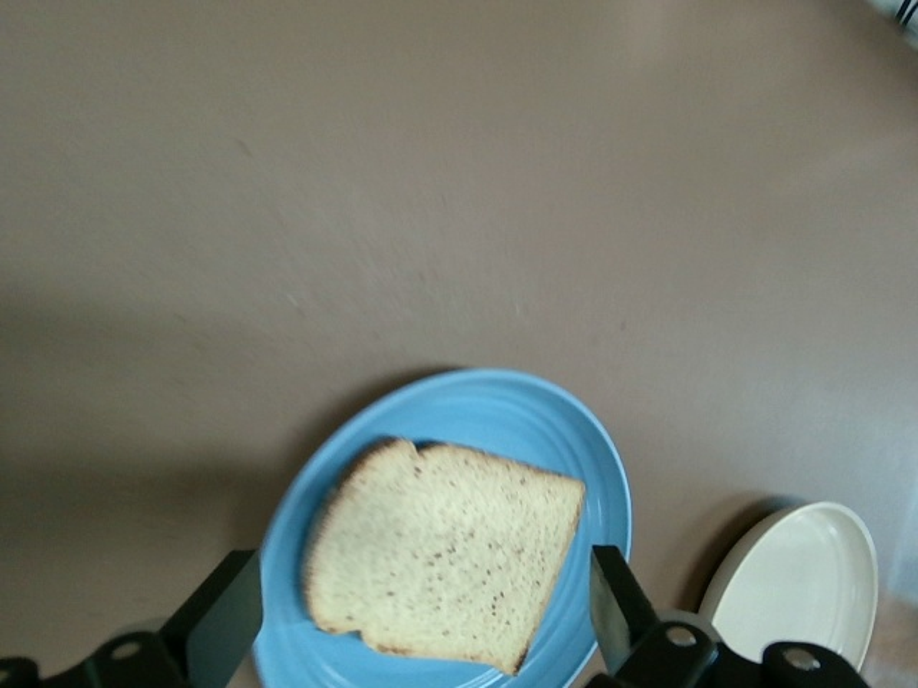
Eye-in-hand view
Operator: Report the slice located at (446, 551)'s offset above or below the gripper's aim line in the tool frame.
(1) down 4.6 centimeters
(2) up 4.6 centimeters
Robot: (1) down 4.6 centimeters
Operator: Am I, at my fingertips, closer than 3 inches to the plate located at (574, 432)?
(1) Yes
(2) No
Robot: (2) No
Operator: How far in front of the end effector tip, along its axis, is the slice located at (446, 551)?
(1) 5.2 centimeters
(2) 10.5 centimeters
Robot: (2) 10.5 centimeters
